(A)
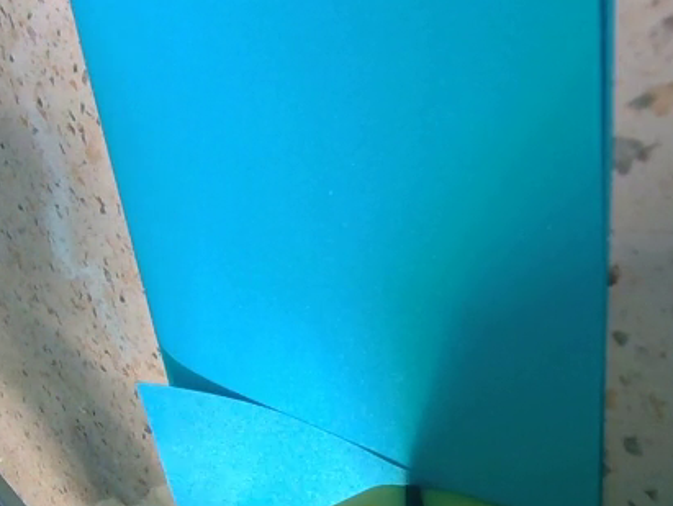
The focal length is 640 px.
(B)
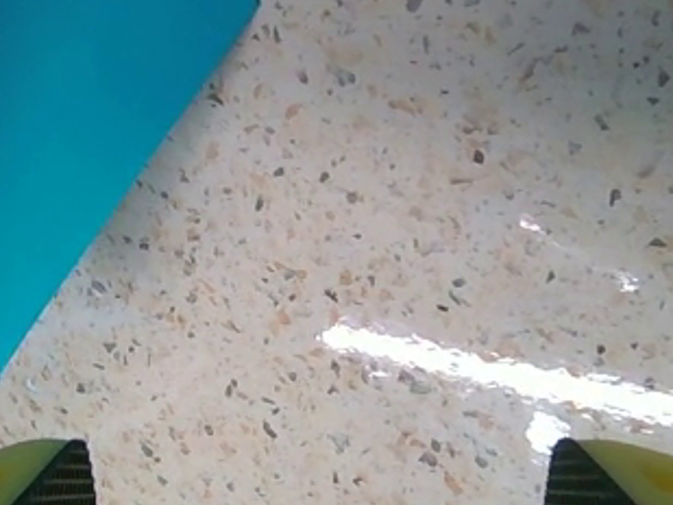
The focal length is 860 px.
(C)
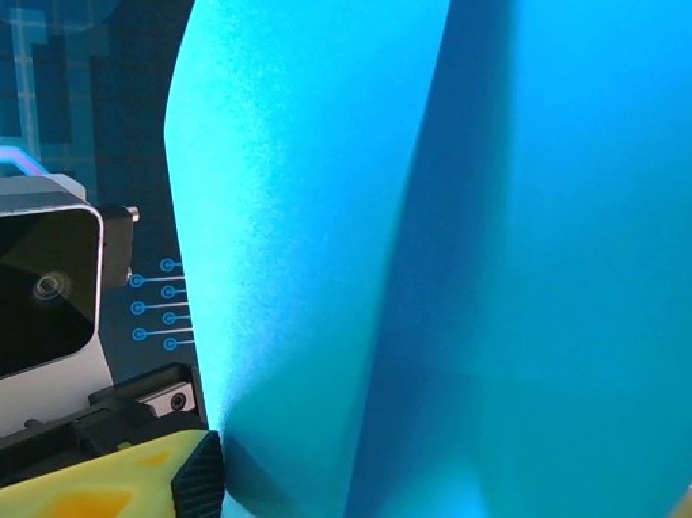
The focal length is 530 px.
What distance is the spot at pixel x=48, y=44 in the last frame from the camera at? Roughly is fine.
57 centimeters

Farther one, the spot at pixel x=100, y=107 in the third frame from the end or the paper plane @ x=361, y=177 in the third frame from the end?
the spot at pixel x=100, y=107 in the third frame from the end

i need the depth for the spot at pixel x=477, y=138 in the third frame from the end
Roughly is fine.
7 centimeters

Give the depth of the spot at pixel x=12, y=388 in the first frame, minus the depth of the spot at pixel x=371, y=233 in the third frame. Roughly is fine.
19 centimeters

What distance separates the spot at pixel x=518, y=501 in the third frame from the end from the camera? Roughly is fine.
8 centimeters

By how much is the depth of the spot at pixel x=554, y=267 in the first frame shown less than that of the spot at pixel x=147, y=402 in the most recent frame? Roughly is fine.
10 centimeters

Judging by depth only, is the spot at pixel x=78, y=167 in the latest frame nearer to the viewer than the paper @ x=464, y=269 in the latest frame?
no

